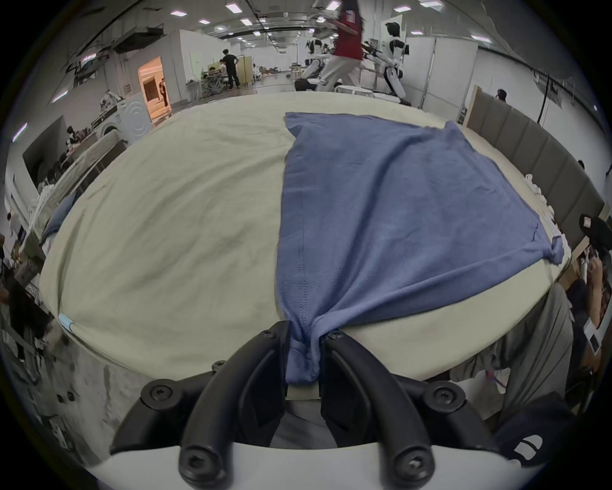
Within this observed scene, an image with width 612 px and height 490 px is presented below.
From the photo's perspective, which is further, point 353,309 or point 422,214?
point 422,214

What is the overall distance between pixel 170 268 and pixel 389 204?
22.6 centimetres

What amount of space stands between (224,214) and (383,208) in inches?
6.38

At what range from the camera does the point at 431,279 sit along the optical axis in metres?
0.125

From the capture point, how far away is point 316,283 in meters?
0.120

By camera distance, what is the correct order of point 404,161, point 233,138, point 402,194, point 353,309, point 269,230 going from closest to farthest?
point 353,309 → point 269,230 → point 402,194 → point 404,161 → point 233,138

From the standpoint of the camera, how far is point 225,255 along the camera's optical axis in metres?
0.144

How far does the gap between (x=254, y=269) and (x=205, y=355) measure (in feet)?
0.251

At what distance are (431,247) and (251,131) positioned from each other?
0.357m

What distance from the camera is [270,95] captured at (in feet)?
2.096

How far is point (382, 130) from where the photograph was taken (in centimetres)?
30.9

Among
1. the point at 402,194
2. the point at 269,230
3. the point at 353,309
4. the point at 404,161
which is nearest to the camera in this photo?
the point at 353,309

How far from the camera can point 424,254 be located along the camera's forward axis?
143mm

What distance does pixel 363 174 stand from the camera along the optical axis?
202 mm

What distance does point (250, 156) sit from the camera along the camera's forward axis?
9.19 inches

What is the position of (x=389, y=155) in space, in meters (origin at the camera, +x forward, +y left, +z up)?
(0.228, -0.122, 0.133)

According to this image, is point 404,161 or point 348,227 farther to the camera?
point 404,161

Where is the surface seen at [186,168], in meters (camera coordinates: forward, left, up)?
(0.228, 0.189, 0.122)

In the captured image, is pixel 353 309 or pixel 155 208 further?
pixel 155 208

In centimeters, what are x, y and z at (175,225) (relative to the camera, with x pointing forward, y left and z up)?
(15.9, 13.8, 2.2)

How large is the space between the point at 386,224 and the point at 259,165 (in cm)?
17.1

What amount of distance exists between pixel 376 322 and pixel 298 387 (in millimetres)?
68

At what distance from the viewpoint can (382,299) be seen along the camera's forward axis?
109mm
